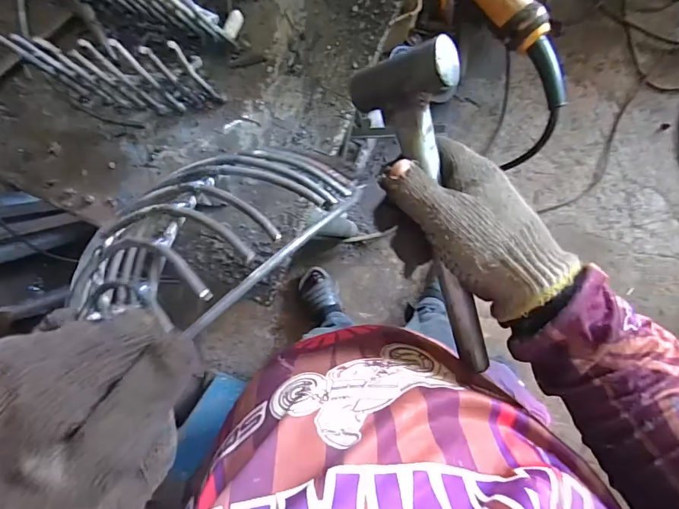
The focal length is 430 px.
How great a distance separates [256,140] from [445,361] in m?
0.247

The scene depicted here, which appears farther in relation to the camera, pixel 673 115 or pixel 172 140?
pixel 673 115

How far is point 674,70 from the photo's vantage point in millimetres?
1106

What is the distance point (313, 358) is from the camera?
1.092ft

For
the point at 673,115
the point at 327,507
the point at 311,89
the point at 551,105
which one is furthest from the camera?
the point at 673,115

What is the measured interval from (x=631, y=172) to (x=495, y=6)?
107.6 cm

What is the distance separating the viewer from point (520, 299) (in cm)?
27.8

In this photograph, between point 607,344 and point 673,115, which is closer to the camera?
point 607,344

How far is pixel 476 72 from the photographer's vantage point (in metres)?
1.176

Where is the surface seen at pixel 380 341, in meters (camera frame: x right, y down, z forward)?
(0.032, 0.068, 0.339)

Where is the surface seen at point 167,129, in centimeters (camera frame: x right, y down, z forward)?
(-15.8, -11.5, 39.8)

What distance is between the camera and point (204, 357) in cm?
136.0

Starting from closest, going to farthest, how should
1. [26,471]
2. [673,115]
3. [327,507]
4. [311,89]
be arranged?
[26,471] → [327,507] → [311,89] → [673,115]

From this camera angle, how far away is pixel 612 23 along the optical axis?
1115mm

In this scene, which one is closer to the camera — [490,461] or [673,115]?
[490,461]

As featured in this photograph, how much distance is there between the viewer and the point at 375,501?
229 millimetres

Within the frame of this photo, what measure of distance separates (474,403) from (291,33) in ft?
1.096

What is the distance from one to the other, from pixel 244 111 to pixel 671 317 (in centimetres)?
125.5

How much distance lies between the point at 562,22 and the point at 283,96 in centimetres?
110.6

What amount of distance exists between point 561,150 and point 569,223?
8.00 inches

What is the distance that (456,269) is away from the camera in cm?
28.8

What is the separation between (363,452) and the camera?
0.245 metres

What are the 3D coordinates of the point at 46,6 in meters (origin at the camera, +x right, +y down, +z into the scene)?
(-0.290, -0.246, 0.428)
